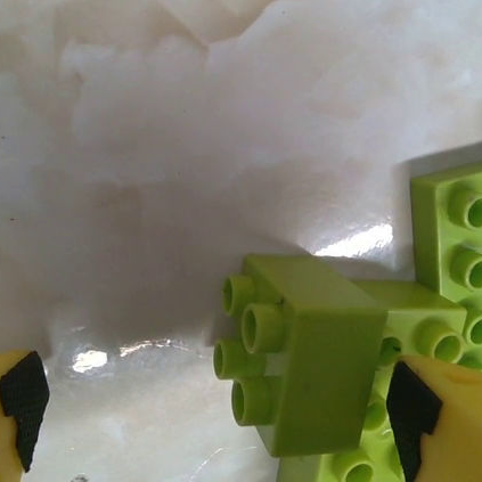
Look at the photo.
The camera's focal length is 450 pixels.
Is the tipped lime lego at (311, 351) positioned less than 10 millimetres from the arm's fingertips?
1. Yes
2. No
2. No
